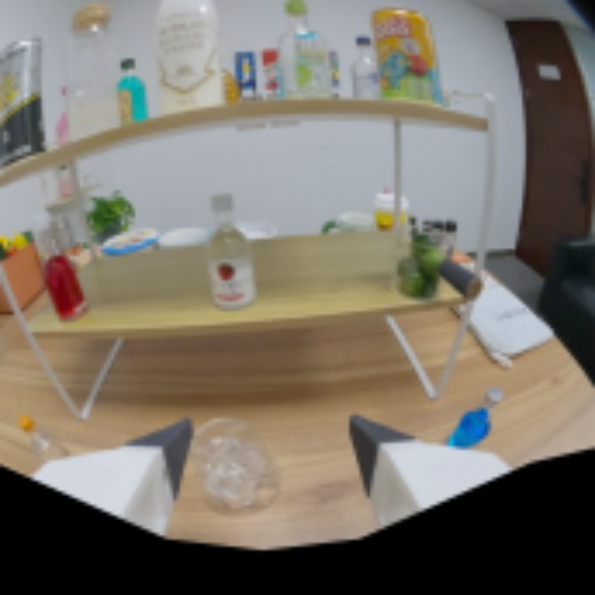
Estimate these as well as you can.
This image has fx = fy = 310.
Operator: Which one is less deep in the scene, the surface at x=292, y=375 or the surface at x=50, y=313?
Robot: the surface at x=50, y=313
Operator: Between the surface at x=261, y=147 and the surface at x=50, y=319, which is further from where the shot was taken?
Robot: the surface at x=261, y=147
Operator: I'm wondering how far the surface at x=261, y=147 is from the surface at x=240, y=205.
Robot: about 43.3cm
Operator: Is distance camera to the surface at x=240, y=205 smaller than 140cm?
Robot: no
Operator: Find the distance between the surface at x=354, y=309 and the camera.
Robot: about 26.1cm
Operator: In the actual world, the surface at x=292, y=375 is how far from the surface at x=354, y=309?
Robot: about 18.8cm
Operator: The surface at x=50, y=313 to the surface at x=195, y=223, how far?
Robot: about 187.4cm
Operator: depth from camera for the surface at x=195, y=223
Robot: about 200.1cm
